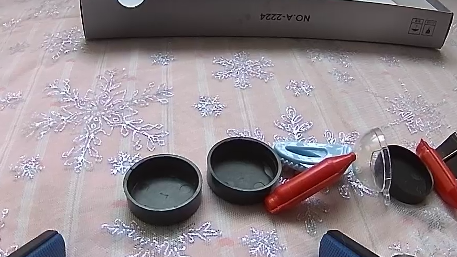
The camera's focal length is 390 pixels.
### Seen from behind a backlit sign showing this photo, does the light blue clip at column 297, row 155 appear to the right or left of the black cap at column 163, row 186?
left

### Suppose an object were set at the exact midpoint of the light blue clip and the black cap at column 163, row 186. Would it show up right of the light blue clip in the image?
no

